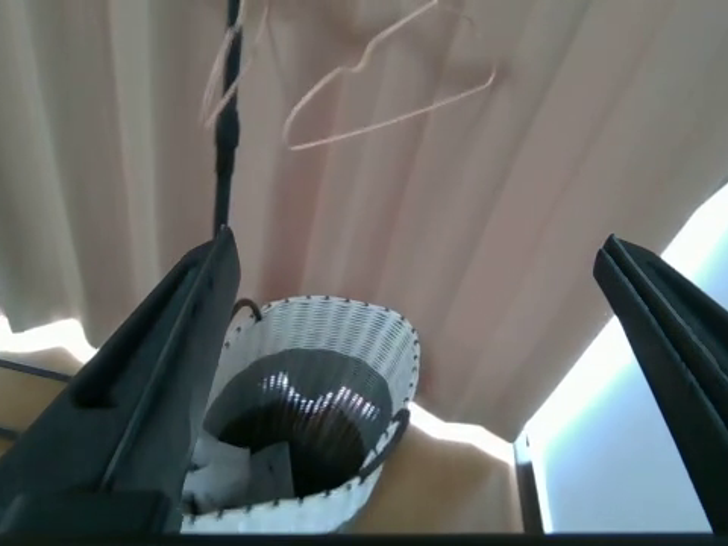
Operator: How much distance separates the camera from pixel (x=478, y=241)? Roughly is fine.
Robot: around 37 inches
Operator: Report the depth value at pixel (x=378, y=334). Roughly is fine.
Robot: around 40 inches
Operator: Pixel (x=478, y=241) and pixel (x=261, y=443): distance? Roughly is fine.
Robot: around 26 inches
Operator: Based on this photo, what's the distance between pixel (x=514, y=52) and pixel (x=296, y=379)? Roughly is fine.
Robot: around 30 inches
Operator: I'm trying to figure out how much farther back pixel (x=296, y=379) is than pixel (x=514, y=52). Any idea? Roughly is fine.
Robot: around 14 inches
Operator: Distance of pixel (x=567, y=425) relative to pixel (x=378, y=334)? Roughly is fine.
Robot: around 21 inches
Operator: Depth of pixel (x=451, y=23) from the viewer? Roughly is fine.
Robot: around 28 inches
Operator: What's the camera depth reading for pixel (x=261, y=443)? Roughly is fine.
Robot: around 45 inches
